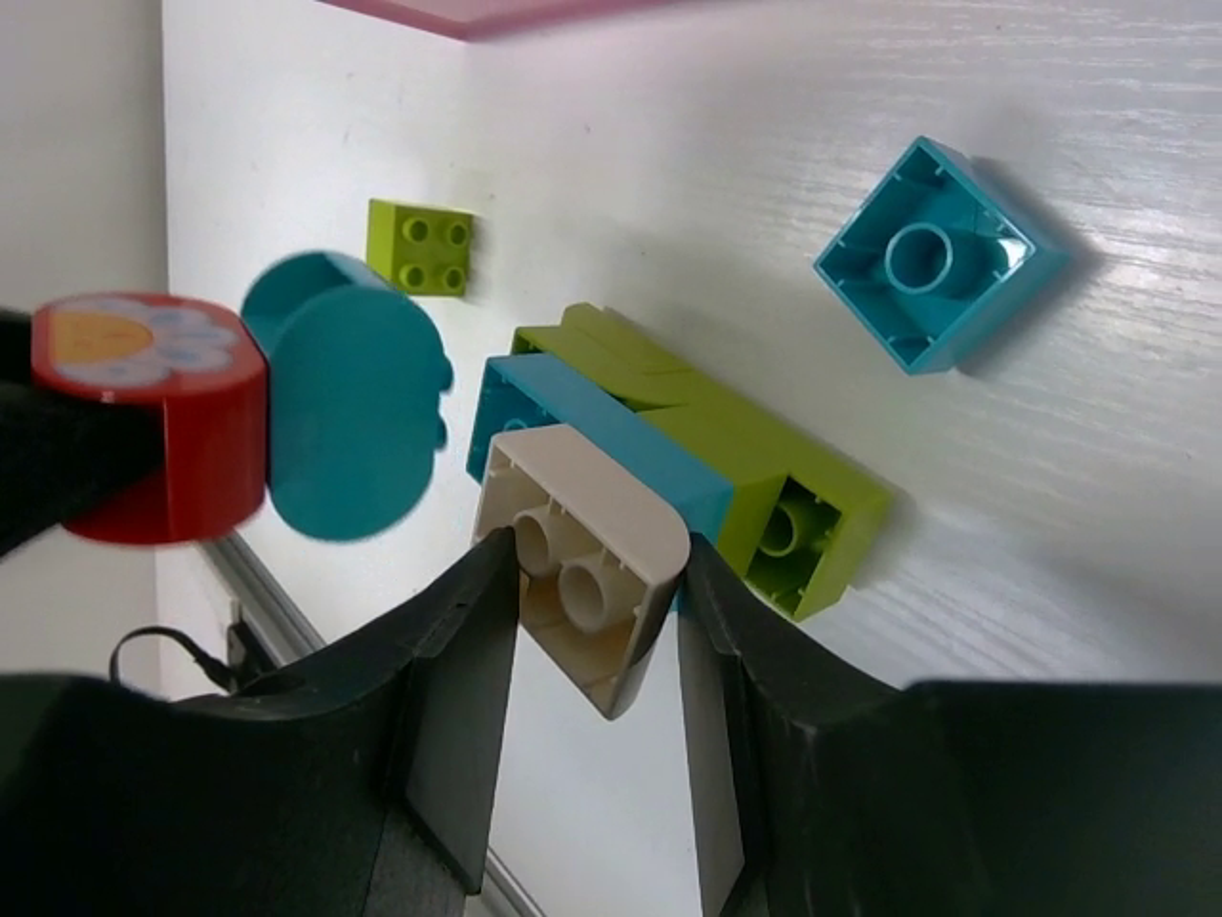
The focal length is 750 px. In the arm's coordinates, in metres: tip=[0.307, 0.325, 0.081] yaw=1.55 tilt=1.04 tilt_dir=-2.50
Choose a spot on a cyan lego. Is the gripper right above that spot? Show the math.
Cyan lego: pixel (940, 258)
Spot straight below the gripper: (598, 549)
Offset right in the picture ≈ 0.043 m
Offset up in the picture ≈ 0.057 m
Picture right, in the arm's axes = (cos(yaw), sin(yaw)) = (cos(1.55), sin(1.55)) = (0.021, 1.000)
Picture up, in the arm's axes = (-sin(yaw), cos(yaw)) = (-1.000, 0.021)
Move = offset right · picture right + offset up · picture up = 0.043 · (0.021, 1.000) + 0.057 · (-1.000, 0.021) = (-0.056, 0.044) m
Goal = tip + move = (0.307, 0.325) + (-0.056, 0.044) = (0.251, 0.369) m
Length of the move = √((-0.056)² + 0.044²) = 0.071 m
Lined up (within 0.02 m)? 0.071 ≥ 0.02, so no
